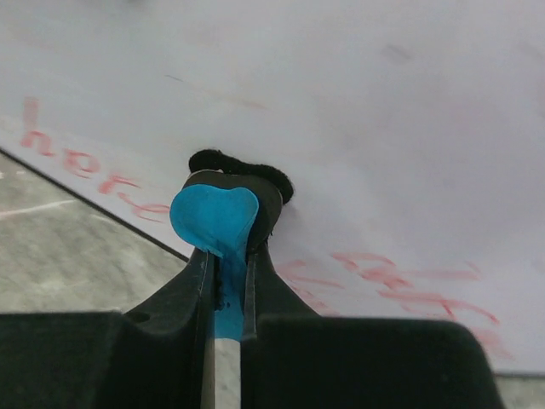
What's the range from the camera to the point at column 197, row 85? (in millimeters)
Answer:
111 millimeters
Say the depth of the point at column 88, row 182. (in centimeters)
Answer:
17.0 centimeters
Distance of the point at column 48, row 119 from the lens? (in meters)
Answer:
0.143 meters
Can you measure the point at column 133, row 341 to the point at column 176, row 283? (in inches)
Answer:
2.5 inches
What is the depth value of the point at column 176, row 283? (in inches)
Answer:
3.9 inches
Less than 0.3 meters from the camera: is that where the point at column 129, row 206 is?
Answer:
Yes
